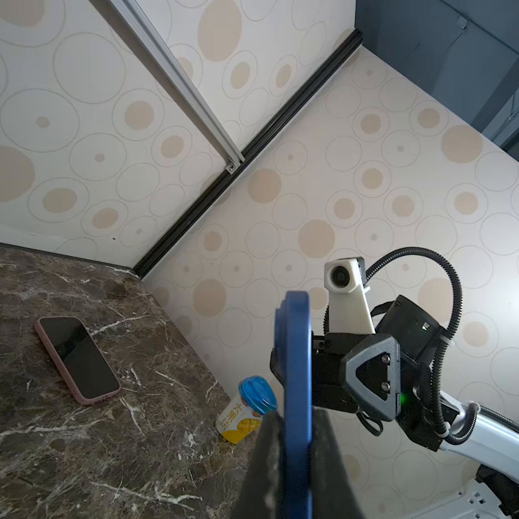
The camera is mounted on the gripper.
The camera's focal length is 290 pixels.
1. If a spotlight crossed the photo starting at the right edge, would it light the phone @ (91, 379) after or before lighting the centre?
after
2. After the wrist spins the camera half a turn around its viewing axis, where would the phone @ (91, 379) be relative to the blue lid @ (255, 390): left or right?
right
